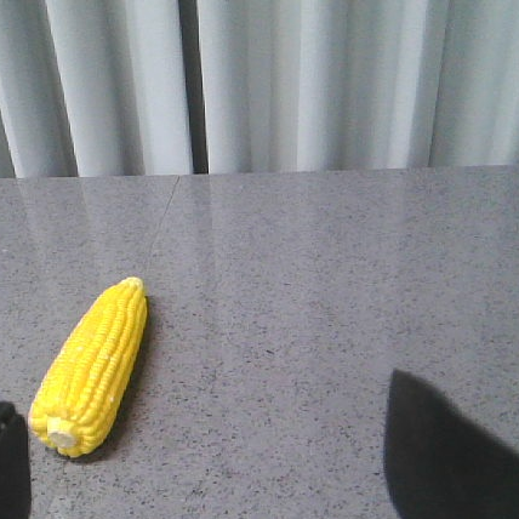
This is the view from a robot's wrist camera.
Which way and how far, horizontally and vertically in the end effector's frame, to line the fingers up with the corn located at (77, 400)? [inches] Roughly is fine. Left: 3 inches; down: 5 inches
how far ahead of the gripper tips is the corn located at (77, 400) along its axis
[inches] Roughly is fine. 8 inches
